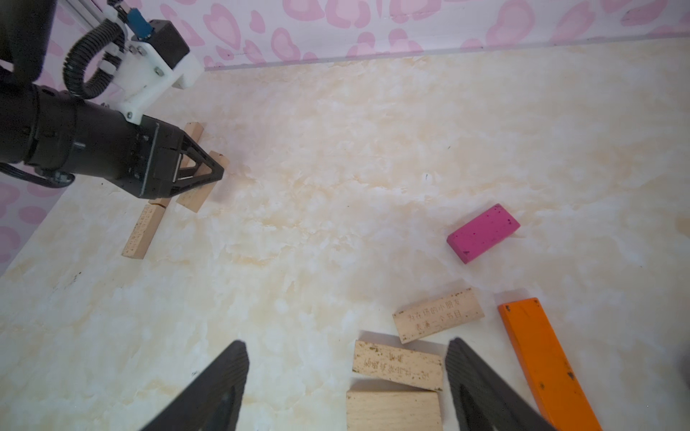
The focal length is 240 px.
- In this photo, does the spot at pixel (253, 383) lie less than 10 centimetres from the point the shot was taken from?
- No
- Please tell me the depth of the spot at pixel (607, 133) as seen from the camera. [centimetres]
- It's about 26.4 centimetres away.
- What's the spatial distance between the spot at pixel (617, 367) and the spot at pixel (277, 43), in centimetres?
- Straight line: 60.9 centimetres.
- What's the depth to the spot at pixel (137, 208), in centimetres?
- About 39.1 centimetres.
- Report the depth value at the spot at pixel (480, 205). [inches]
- The camera is 10.4 inches from the spot at pixel (480, 205).
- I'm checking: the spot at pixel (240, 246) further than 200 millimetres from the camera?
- Yes
